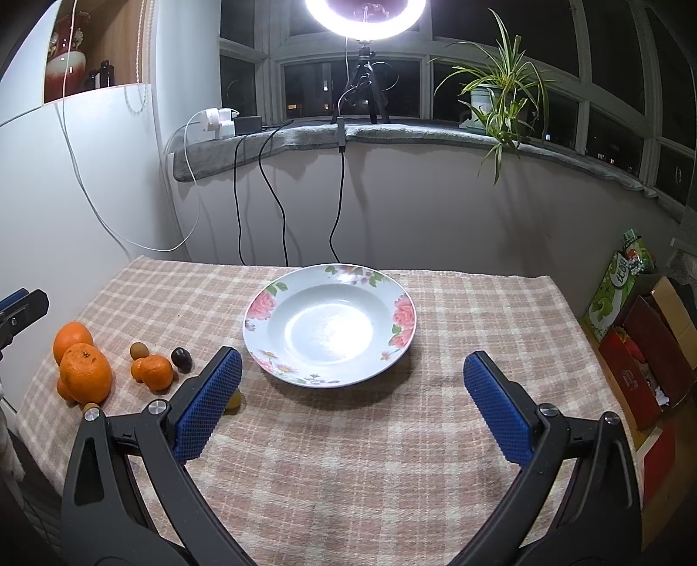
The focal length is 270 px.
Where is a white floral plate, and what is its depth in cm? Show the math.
Location: (325, 327)
Endpoints: (243, 326), (415, 326)
Apparent size = 415 − 243 = 172 px
Actual size ≈ 17.2 cm
Distance from the camera = focal length × actual size / apparent size = 270 × 17.2 / 172 = 27.0 cm
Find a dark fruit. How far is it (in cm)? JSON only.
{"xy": [182, 360], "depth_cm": 23.5}
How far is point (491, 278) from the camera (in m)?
0.364
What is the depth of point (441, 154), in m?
0.442
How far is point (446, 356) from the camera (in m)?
0.258
